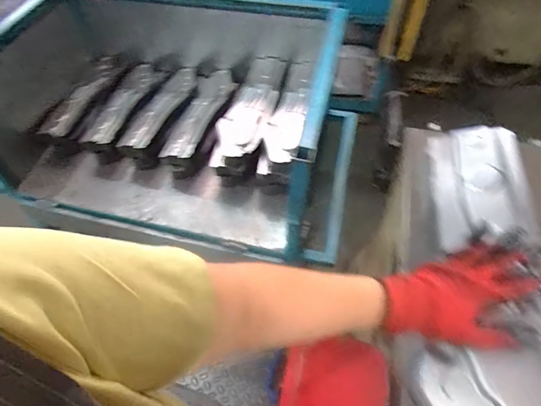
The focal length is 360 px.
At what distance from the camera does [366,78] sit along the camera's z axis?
2.579 m

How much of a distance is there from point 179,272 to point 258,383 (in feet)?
3.691

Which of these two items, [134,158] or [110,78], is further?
[110,78]

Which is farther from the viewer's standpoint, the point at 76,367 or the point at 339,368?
the point at 339,368

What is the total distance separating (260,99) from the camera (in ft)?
3.983

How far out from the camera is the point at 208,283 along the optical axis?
12.24 inches

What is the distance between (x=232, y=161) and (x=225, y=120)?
171mm

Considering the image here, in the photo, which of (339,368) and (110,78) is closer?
(339,368)

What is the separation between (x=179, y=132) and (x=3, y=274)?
1115 mm

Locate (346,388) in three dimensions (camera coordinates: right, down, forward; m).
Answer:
(0.104, 0.254, 0.518)

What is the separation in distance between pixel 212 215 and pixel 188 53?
2.442ft

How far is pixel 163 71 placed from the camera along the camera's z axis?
1.455 metres

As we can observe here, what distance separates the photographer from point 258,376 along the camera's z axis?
4.197 feet

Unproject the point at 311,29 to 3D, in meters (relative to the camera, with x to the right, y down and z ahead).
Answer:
(0.152, -0.648, 1.346)

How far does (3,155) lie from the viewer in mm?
1125

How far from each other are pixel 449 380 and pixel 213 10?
1234mm

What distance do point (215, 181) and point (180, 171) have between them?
0.411ft

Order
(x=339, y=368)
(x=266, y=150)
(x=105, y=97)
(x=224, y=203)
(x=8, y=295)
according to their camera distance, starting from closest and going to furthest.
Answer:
(x=8, y=295) < (x=339, y=368) < (x=266, y=150) < (x=224, y=203) < (x=105, y=97)

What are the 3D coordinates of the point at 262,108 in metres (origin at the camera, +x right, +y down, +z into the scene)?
(-0.027, -0.315, 1.203)

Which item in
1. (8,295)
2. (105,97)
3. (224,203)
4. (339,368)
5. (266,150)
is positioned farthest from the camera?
(105,97)

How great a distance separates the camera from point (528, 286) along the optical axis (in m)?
0.408

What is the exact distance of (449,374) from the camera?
41.6 centimetres

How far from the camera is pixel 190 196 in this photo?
47.26 inches
